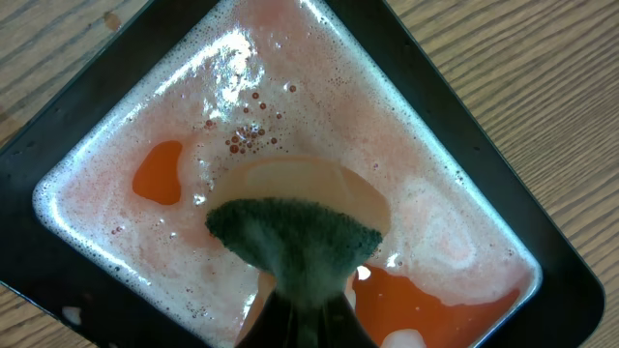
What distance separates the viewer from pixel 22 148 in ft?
0.394

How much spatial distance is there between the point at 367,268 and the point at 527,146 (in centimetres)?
12.6

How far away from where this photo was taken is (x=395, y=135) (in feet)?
0.565

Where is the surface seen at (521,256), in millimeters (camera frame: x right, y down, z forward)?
(137, 54, 198)

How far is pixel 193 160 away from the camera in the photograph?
6.31 inches

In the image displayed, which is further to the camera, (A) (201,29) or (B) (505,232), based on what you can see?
(B) (505,232)

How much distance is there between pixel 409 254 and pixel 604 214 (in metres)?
0.146

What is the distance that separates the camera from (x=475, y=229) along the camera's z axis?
0.190 metres

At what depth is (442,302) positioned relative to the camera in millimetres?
199

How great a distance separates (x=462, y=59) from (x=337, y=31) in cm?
7.7

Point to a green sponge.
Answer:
(294, 237)

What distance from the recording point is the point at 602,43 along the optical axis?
190mm

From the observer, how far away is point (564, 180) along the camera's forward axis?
0.668ft

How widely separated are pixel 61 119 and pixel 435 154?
17.9 centimetres

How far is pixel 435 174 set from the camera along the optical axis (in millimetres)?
180

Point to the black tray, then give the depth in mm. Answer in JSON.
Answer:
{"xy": [485, 165], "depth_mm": 161}

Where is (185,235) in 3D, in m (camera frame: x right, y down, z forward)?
(-0.065, 0.034, 0.167)
